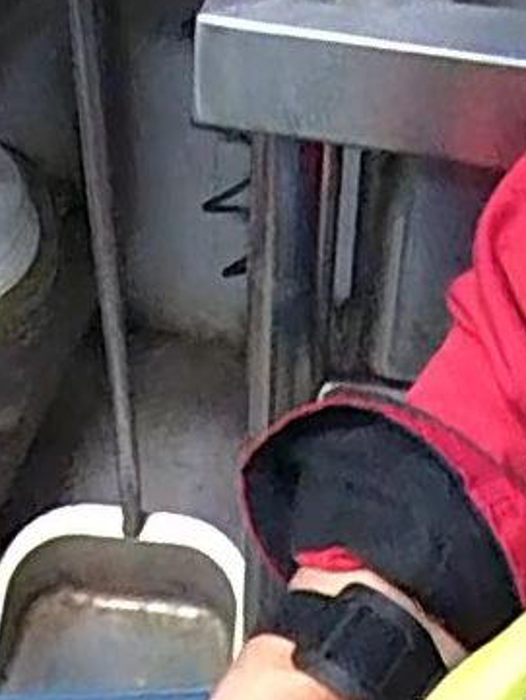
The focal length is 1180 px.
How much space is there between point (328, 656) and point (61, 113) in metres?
1.028

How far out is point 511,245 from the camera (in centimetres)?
43.0

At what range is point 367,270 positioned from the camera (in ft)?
2.088

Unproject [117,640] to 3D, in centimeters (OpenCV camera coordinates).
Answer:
(-14.4, 28.6, 119.8)

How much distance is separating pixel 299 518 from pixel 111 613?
81.6cm

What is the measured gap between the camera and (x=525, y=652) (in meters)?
0.317

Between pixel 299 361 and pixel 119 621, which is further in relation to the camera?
pixel 119 621

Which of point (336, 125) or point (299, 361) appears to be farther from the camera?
point (299, 361)

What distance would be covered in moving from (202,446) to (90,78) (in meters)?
0.650

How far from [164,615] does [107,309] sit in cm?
41.3

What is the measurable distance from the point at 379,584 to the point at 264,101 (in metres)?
0.199

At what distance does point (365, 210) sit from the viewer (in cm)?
61.3

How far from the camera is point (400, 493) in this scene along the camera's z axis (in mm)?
406

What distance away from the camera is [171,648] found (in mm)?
1206

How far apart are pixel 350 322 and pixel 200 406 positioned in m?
0.763

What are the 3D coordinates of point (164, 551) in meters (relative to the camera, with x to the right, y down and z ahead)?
(-0.095, 0.193, 1.161)

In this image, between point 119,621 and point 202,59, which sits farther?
point 119,621

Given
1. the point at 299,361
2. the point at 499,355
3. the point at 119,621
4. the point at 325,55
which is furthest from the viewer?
the point at 119,621

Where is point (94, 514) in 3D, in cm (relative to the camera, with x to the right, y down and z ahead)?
(-16.7, 16.2, 119.1)

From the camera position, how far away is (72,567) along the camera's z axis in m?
1.189

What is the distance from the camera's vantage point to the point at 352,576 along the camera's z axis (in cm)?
39.9

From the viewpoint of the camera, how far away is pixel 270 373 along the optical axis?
2.259 feet

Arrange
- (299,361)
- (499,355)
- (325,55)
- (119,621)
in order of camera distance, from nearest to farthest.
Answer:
(499,355)
(325,55)
(299,361)
(119,621)
